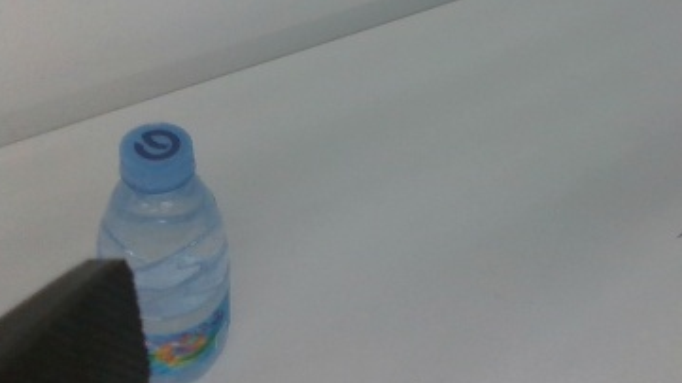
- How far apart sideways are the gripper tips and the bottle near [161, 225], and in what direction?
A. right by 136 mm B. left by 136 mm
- B. left by 136 mm
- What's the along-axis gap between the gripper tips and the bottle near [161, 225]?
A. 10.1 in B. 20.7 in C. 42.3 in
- A. 10.1 in
